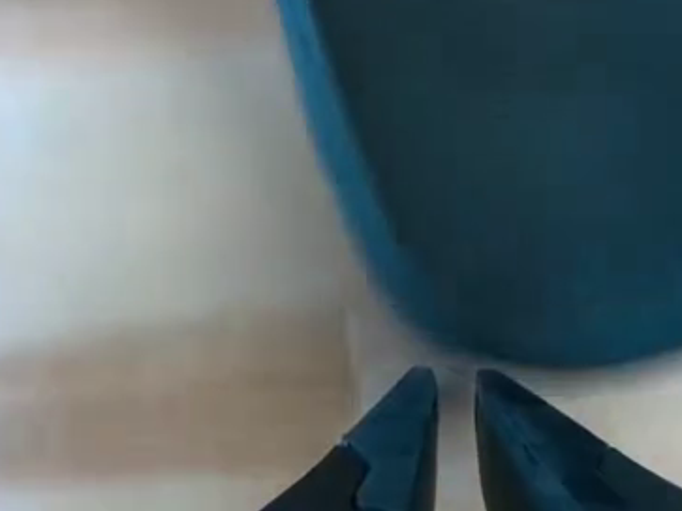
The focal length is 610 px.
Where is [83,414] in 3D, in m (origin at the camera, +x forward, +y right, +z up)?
(0.118, -0.048, -0.030)

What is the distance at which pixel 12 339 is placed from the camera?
0.389 ft

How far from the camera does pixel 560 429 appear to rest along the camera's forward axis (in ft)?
0.249

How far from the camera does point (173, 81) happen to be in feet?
0.374

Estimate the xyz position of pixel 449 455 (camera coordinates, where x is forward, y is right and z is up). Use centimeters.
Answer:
(11.7, 2.2, -4.0)

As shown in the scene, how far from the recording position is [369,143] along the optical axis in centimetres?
10.7

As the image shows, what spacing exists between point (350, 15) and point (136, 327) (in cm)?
6.8

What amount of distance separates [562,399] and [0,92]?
0.117 meters

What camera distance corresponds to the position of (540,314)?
109mm

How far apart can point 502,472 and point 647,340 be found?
50mm

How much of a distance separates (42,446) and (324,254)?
6.5 centimetres

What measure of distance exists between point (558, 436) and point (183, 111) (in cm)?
8.4

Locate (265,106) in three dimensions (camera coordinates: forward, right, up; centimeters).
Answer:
(11.2, -1.3, 2.7)

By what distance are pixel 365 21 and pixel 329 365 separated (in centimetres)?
6.2

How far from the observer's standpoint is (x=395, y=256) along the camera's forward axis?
10.8 cm

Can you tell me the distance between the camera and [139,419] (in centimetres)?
11.7

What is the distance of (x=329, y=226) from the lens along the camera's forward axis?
11.4 centimetres

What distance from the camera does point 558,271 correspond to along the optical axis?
109 millimetres
